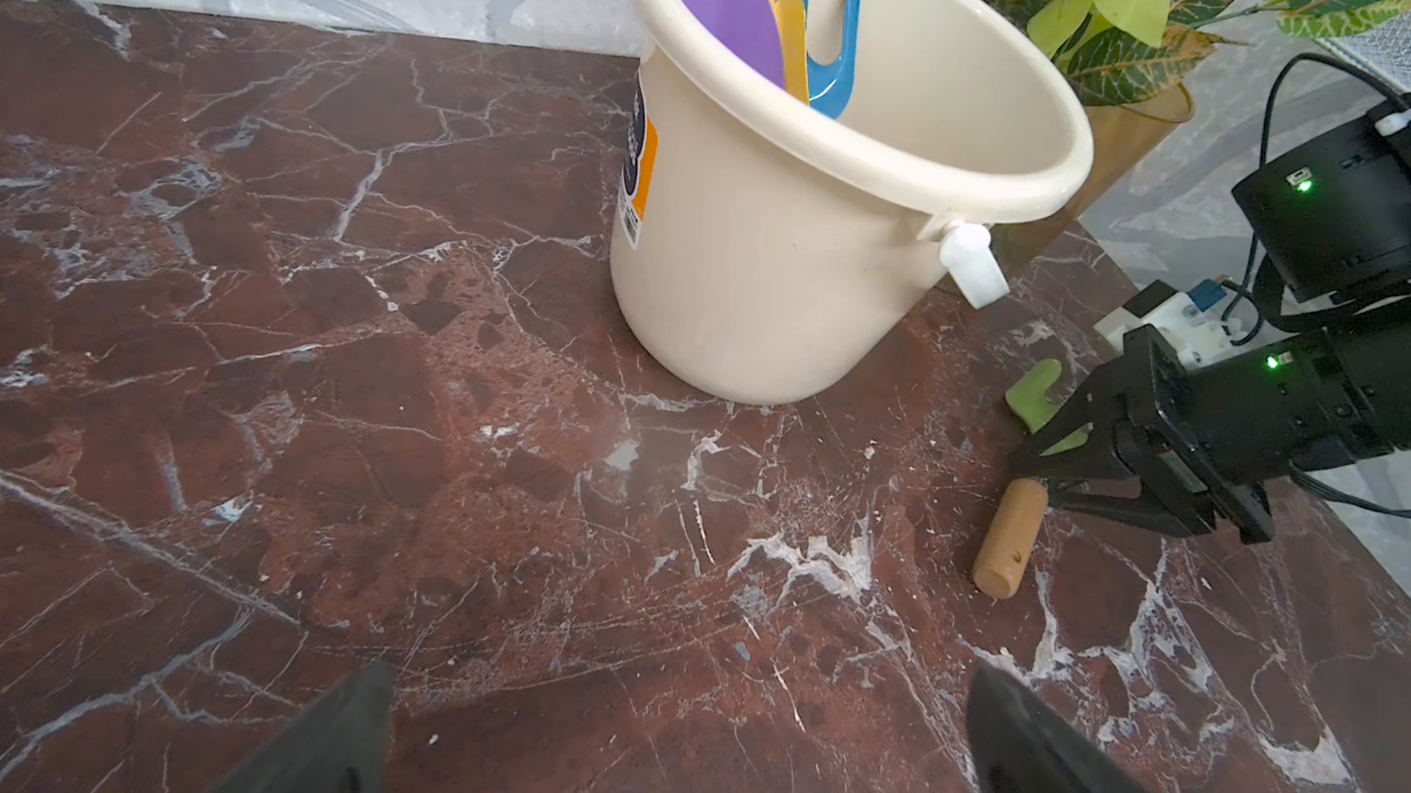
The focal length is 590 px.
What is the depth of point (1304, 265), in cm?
25.8
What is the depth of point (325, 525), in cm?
25.5
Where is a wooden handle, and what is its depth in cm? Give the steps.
Position in the image: (1012, 534)
Edges: (989, 595), (1032, 479)
Span in the image = √((1032 − 989)² + (595 − 479)²) = 124 px
Actual span ≈ 7.6 cm
Depth = focal length × actual span / span in the image = 590 × 7.6 / 124 = 36.2 cm
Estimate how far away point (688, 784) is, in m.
0.241
